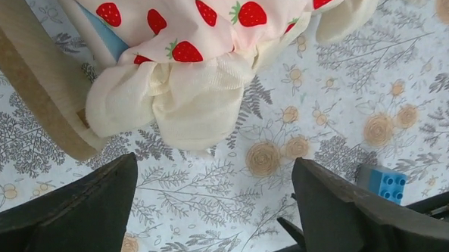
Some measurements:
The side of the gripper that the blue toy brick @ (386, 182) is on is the right.
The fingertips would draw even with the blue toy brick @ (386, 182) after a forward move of 96mm.
